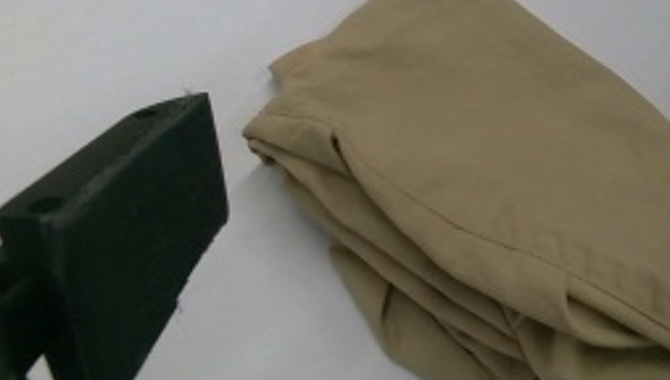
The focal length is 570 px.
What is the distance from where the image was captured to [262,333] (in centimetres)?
22.3

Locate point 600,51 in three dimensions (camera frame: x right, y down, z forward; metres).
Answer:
(0.148, -0.077, 0.302)

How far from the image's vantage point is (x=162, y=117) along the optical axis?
0.09m

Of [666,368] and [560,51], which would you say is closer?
[666,368]

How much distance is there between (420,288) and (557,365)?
5.4cm

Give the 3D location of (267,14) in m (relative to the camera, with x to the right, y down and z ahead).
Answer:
(-0.035, -0.094, 0.312)

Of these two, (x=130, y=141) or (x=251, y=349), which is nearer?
(x=130, y=141)

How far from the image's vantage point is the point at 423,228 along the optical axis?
0.19 metres

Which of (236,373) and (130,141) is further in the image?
(236,373)

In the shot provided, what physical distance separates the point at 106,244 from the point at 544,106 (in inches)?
7.95

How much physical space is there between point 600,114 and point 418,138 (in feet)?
0.26

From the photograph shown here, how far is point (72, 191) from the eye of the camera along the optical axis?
74 mm

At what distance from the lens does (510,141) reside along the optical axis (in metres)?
0.22

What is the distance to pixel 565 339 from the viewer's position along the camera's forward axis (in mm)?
170

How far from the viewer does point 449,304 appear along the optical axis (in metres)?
0.20

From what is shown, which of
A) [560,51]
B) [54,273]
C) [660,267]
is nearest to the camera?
[54,273]

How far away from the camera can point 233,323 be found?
225mm

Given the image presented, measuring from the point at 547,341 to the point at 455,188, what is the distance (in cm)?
6.1

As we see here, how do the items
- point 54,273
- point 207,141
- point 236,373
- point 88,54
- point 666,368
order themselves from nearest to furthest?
point 54,273 → point 207,141 → point 666,368 → point 236,373 → point 88,54

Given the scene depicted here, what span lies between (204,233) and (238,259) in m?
0.14

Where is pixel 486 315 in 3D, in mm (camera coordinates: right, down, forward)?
(50, 42, 186)

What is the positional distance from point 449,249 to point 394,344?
0.05 m

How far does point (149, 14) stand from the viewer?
0.31m
